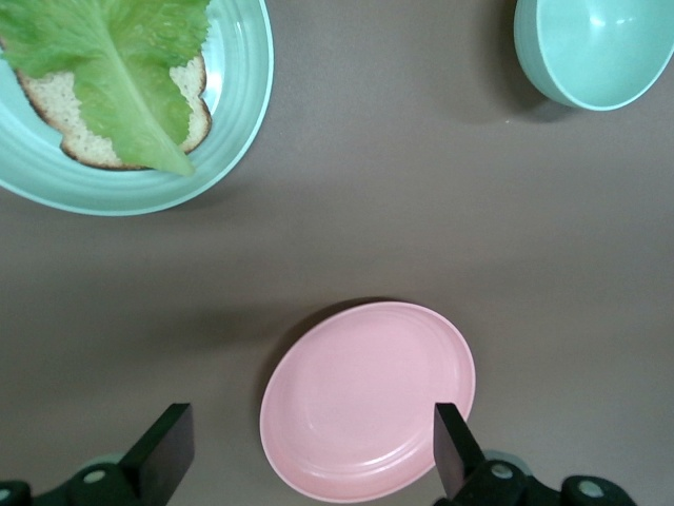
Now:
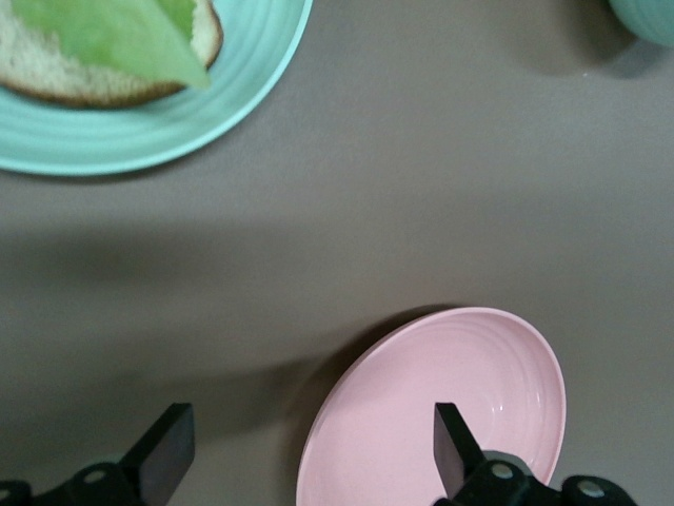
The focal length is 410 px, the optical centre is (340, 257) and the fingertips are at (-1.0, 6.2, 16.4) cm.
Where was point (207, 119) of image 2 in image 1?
[202, 175]
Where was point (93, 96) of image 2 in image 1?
[130, 166]
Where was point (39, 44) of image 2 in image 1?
[100, 139]
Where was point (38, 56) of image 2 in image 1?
[100, 144]
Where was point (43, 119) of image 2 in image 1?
[102, 178]
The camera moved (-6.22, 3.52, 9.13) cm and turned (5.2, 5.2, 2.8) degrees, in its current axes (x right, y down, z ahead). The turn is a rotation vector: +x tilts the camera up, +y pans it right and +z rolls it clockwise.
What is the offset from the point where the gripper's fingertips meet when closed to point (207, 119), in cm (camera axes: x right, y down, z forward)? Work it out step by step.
Match in image 1: (202, 175)
Lens distortion: small
Corrected for the turn = (202, 175) rotated by (-5.2, -5.2, -2.8) degrees = (158, 219)
Disparity in y = 219 − 119 = 100 px
Pixels from centre = 219 − 257 = -38 px
Depth = (focal length × move down − pixels from centre × move ahead) / disparity = (410 × 3.52 − (-38) × 9.13) / 100 = (1443.2 − (-346.94)) / 100 = 1790.14 / 100 = 17.9 cm
Right of the camera = (x − centre x) × depth / focal length = (207 − 340) × 17.9 / 410 = -5.8 cm
Down from the camera = (y − centre y) × depth / focal length = (119 − 257) × 17.9 / 410 = -6.0 cm
From the fingertips = (right, down, depth) − fingertips = (-5.8, -6.0, 17.9) − (-1.0, 6.2, 16.4) = (-4.8, -12.2, 1.5) cm
Is that point where the fingertips would close? no
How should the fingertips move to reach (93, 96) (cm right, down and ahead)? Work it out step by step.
Match in image 1: (130, 166)
Lens distortion: small
Corrected for the turn = (130, 166) rotated by (-5.2, -5.2, -2.8) degrees = (81, 212)
Disparity in y = 212 − 96 = 116 px
Pixels from centre = 212 − 257 = -45 px
Depth = (focal length × move down − pixels from centre × move ahead) / disparity = (410 × 3.52 − (-45) × 9.13) / 116 = (1443.2 − (-410.85)) / 116 = 1854.05 / 116 = 16.0 cm
Right of the camera = (x − centre x) × depth / focal length = (93 − 340) × 16.0 / 410 = -9.6 cm
Down from the camera = (y − centre y) × depth / focal length = (96 − 257) × 16.0 / 410 = -6.3 cm
From the fingertips = (right, down, depth) − fingertips = (-9.6, -6.3, 16.0) − (-1.0, 6.2, 16.4) = (-8.6, -12.5, -0.4) cm
Is that point where the fingertips would close? no
